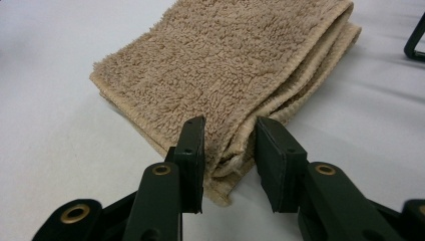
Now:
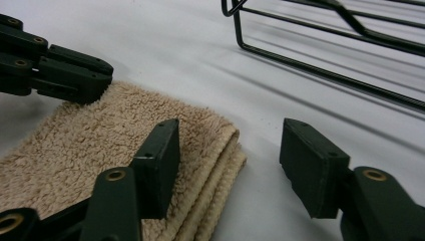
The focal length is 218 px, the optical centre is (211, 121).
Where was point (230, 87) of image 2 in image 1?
[416, 121]
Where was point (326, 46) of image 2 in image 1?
out of view
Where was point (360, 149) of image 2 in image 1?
out of view
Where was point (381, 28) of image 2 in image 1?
out of view
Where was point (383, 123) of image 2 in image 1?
out of view
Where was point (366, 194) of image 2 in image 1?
on the gripper
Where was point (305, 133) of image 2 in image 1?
on the gripper
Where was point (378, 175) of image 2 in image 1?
on the gripper
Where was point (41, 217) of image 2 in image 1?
on the gripper
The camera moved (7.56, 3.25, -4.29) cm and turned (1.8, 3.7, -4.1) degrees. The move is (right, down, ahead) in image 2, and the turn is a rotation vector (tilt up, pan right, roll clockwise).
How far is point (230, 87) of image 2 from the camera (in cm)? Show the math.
In image 1: (416, 121)
Lens distortion: small
Corrected for the turn = (416, 121) rotated by (-1.8, -3.7, 4.1) degrees = (391, 141)
Shift in x = 391 - 230 = 161 px
Pixels from centre = 391 - 211 = 180 px
Depth = (focal length * move right - pixels from centre * move ahead) / shift = (218 * 7.56 - 180 * (-4.29)) / 161 = (1648.08 - (-772.2)) / 161 = 2420.28 / 161 = 15.0 cm
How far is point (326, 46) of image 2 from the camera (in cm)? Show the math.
In image 1: out of view, so can't triangulate
Depth by eye: about 15.3 cm
